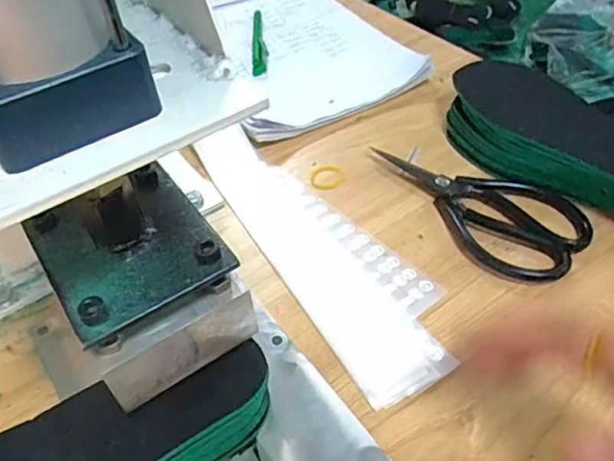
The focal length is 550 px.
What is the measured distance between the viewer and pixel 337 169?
50.1 centimetres

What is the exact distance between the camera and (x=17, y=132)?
186 millimetres

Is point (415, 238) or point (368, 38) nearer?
point (415, 238)

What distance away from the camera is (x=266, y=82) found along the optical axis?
1.981ft

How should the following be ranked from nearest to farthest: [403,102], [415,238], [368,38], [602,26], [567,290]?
1. [567,290]
2. [415,238]
3. [403,102]
4. [368,38]
5. [602,26]

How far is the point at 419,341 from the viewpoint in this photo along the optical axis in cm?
37.2

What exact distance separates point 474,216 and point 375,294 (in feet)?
0.36

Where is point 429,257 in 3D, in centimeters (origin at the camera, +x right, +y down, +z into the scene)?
(9.4, 2.1, 42.4)

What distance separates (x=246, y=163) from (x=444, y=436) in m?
0.29

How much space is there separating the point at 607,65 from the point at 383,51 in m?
1.34

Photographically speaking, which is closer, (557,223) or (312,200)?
(557,223)

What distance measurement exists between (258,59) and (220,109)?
42.2 centimetres

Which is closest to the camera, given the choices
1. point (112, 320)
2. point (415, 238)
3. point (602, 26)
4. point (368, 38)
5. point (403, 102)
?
point (112, 320)

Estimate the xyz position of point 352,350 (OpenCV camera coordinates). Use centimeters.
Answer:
(3.0, 8.0, 37.0)

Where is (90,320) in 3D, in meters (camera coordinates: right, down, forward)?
(-0.095, 0.039, 0.245)

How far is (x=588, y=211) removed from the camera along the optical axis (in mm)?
437

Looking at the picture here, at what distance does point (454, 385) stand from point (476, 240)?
0.12 m

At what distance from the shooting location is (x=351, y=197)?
18.68 inches

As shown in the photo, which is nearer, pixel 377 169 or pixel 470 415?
pixel 470 415

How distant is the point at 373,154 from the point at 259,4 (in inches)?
12.66

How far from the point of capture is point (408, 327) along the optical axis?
15.03 inches

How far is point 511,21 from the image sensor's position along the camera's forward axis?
2178 mm

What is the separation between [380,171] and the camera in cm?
49.5
